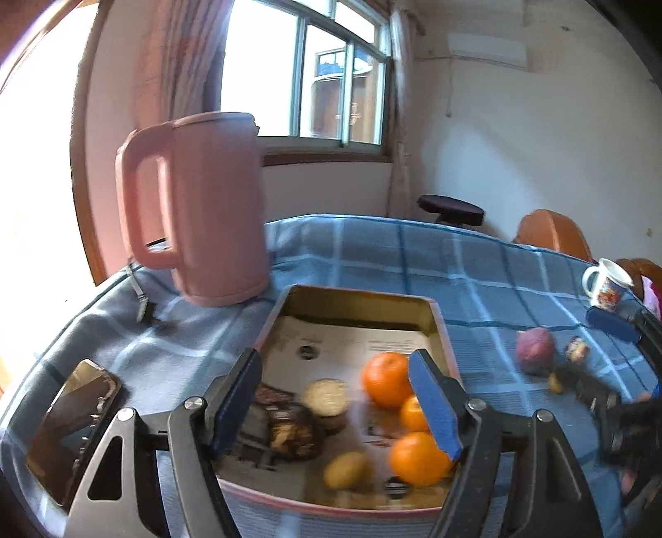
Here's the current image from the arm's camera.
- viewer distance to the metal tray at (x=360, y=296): 25.6 centimetres
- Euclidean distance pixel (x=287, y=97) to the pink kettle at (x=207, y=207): 135.0 centimetres
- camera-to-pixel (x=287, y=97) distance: 115.0 centimetres
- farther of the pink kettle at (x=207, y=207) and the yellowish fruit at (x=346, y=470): the pink kettle
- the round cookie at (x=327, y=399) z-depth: 15.8 centimetres
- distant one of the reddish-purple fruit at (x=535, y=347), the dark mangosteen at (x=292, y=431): the reddish-purple fruit
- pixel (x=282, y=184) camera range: 126.3 centimetres
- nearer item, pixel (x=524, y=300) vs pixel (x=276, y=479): pixel (x=276, y=479)
